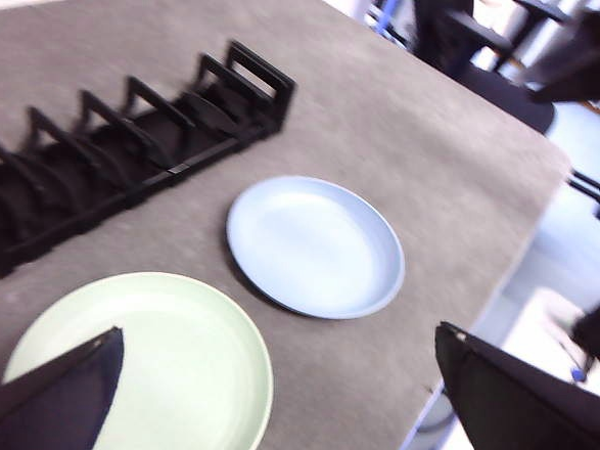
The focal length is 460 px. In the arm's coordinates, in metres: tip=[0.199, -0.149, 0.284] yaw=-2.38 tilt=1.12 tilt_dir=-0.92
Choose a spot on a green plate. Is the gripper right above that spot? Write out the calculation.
Green plate: pixel (151, 379)
Spot straight below the gripper: below the picture
Gap right in the picture ≈ -0.052 m
Gap up in the picture ≈ 0.120 m
Picture right, in the arm's axes = (cos(yaw), sin(yaw)) = (cos(-2.38), sin(-2.38)) = (-0.724, -0.690)
Picture up, in the arm's axes = (-sin(yaw), cos(yaw)) = (0.690, -0.724)
Move = gap right × picture right + gap up × picture up = -0.052 × (-0.724, -0.690) + 0.120 × (0.690, -0.724) = (0.120, -0.051) m
Goal = tip + move = (0.199, -0.149) + (0.120, -0.051) = (0.319, -0.200) m
Distance to move = √(0.120² + (-0.051)²) = 0.130 m
Lined up (within 0.02 m)? 0.130 ≥ 0.02, so no
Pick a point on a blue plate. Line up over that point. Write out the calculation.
Blue plate: pixel (314, 246)
Spot straight below the gripper: below the picture
Gap right in the picture ≈ 0.098 m
Gap up in the picture ≈ 0.299 m
Picture right, in the arm's axes = (cos(yaw), sin(yaw)) = (cos(-2.38), sin(-2.38)) = (-0.724, -0.690)
Picture up, in the arm's axes = (-sin(yaw), cos(yaw)) = (0.690, -0.724)
Move = gap right × picture right + gap up × picture up = 0.098 × (-0.724, -0.690) + 0.299 × (0.690, -0.724) = (0.135, -0.284) m
Goal = tip + move = (0.199, -0.149) + (0.135, -0.284) = (0.334, -0.433) m
Distance to move = √(0.135² + (-0.284)²) = 0.314 m
Lined up already (within 0.02 m)? 0.314 ≥ 0.02, so no
